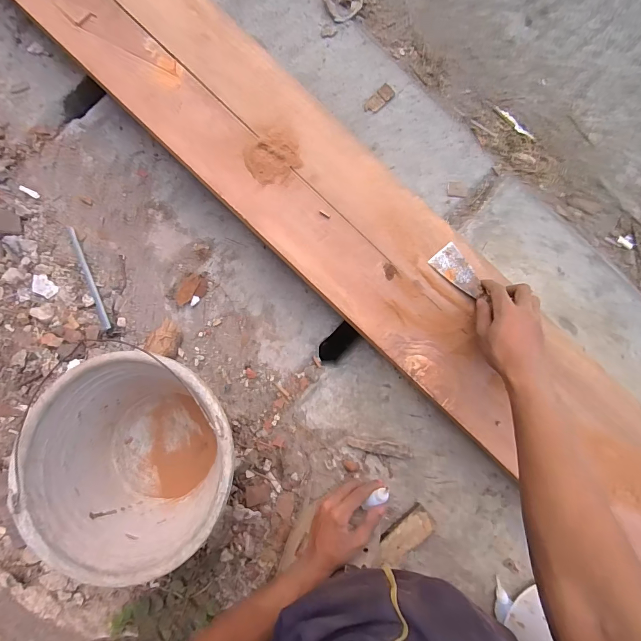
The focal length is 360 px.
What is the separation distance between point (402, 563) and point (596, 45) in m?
0.976

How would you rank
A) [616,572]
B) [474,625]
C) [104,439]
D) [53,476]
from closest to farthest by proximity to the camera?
[474,625] → [616,572] → [53,476] → [104,439]

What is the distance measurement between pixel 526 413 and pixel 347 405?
0.281 meters

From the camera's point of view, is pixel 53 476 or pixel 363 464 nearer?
pixel 53 476

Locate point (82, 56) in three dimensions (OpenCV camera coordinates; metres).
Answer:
(-0.362, -0.403, 0.542)

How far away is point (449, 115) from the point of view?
621 millimetres

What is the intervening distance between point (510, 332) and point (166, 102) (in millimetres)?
596

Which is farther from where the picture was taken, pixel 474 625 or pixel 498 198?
pixel 498 198

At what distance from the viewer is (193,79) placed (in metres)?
0.549

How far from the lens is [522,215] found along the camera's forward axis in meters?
0.612

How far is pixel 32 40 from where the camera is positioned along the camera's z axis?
62.1 centimetres

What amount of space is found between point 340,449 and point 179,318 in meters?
0.354

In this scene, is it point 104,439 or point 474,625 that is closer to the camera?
point 474,625

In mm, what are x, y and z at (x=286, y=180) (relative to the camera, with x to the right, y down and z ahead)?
(-52, -212, 541)

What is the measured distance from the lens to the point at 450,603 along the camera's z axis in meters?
0.212

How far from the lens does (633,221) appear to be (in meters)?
0.635

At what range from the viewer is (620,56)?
0.648 meters

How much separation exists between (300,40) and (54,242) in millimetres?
549

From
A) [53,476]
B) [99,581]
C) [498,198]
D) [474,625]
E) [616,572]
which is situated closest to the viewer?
[474,625]

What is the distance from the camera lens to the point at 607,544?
0.288 meters

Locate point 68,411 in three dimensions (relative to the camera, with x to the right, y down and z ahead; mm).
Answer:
(-329, 119, 465)

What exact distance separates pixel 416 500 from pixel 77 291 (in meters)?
0.675

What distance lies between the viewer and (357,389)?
1.987 feet
